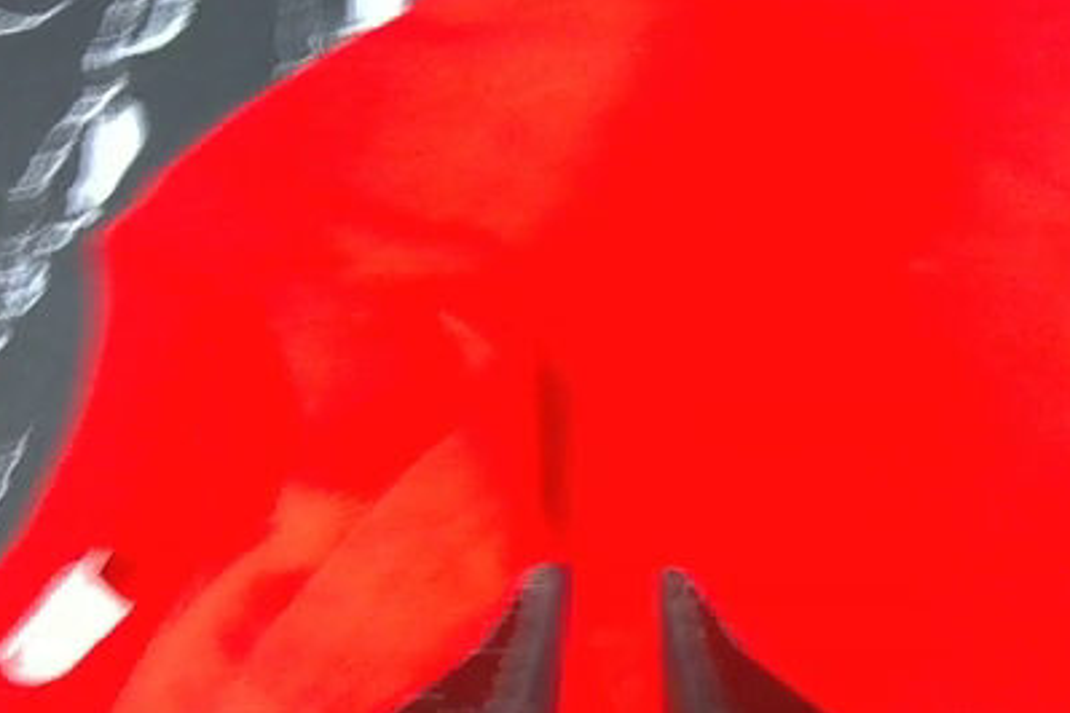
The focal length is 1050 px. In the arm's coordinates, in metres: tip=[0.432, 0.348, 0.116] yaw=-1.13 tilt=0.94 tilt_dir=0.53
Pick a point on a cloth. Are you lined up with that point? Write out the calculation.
Cloth: pixel (910, 223)
Spot straight below the gripper: (662, 564)
Gap right in the image ≈ 0.058 m
Gap up in the image ≈ 0.078 m
Image right, in the arm's axes = (cos(yaw), sin(yaw)) = (cos(-1.13), sin(-1.13)) = (0.427, -0.904)
Image up, in the arm's axes = (-sin(yaw), cos(yaw)) = (0.904, 0.427)
Move = gap right × image right + gap up × image up = 0.058 × (0.427, -0.904) + 0.078 × (0.904, 0.427) = (0.095, -0.019) m
New position = tip + move = (0.432, 0.348) + (0.095, -0.019) = (0.527, 0.329) m
Length of the move = √(0.095² + (-0.019)²) = 0.097 m
Lined up (within 0.02 m)? 0.097 ≥ 0.02, so no
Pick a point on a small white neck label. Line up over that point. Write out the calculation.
Small white neck label: pixel (76, 612)
Spot straight below the gripper: (662, 564)
Gap right in the image ≈ -0.139 m
Gap up in the image ≈ -0.011 m
Image right, in the arm's axes = (cos(yaw), sin(yaw)) = (cos(-1.13), sin(-1.13)) = (0.427, -0.904)
Image up, in the arm's axes = (-sin(yaw), cos(yaw)) = (0.904, 0.427)
Move = gap right × image right + gap up × image up = -0.139 × (0.427, -0.904) + (-0.011) × (0.904, 0.427) = (-0.069, 0.121) m
New position = tip + move = (0.432, 0.348) + (-0.069, 0.121) = (0.363, 0.469) m
Length of the move = √((-0.069)² + 0.121²) = 0.139 m
Lined up before the move (within 0.02 m)? 0.139 ≥ 0.02, so no
